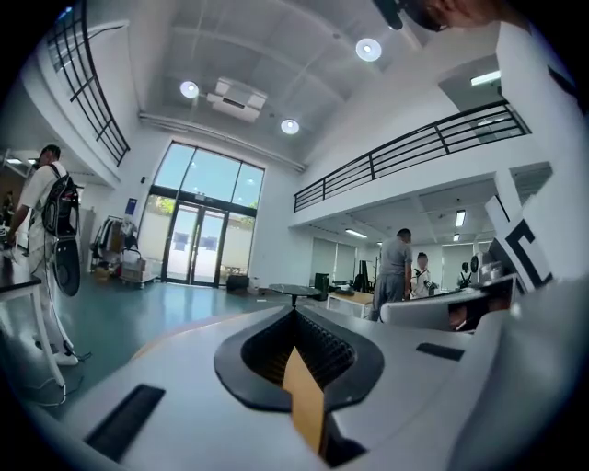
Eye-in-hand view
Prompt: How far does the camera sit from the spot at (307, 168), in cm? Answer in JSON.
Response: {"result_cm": 421.1}

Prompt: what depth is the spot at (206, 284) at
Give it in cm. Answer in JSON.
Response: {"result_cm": 330.3}

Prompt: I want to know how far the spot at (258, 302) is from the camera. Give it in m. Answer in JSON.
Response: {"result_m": 3.005}

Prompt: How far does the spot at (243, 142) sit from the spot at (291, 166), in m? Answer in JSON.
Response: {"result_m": 1.742}

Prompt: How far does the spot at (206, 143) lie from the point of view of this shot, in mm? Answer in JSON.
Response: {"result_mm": 3138}

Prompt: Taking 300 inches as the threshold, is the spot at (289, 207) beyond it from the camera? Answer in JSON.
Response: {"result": false}

